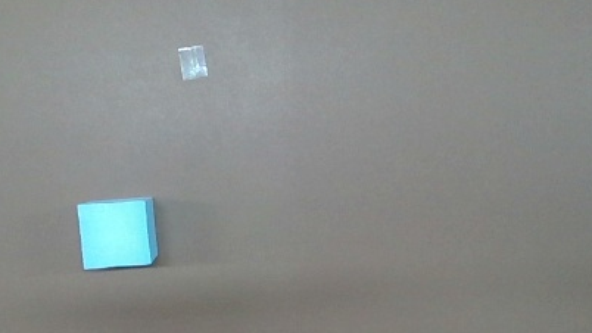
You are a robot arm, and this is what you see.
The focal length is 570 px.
width of the blue block at (117, 227) more than 1.3 inches? Write 1 for yes and 0 for no. -> 1
Does the blue block at (117, 227) have to move left or right to be centred horizontally in the picture? -> right
right or left: to end up in the horizontal centre of the frame, which way does the small pale scrap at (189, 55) move? -> right
To place the blue block at (117, 227) at the small pale scrap, would a person move it down or up in the picture? -> up
